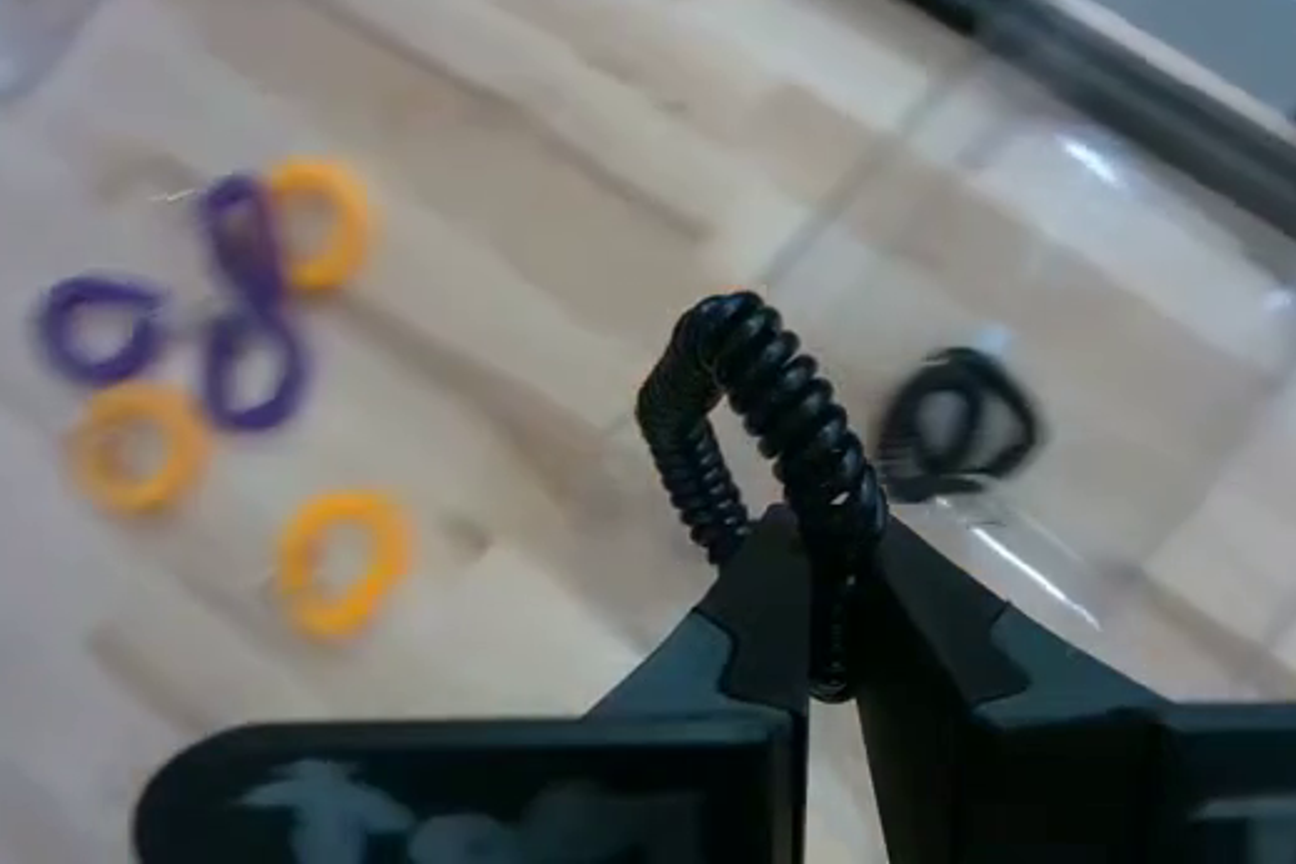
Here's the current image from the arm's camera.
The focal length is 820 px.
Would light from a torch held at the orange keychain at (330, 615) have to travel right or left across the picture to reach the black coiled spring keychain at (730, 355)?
Right.

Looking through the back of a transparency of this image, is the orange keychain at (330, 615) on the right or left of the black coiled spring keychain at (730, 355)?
Right.

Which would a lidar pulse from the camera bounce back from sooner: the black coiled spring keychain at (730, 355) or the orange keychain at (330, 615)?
The black coiled spring keychain.

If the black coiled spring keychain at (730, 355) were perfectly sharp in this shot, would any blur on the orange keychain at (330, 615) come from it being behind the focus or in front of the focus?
Behind the focus.

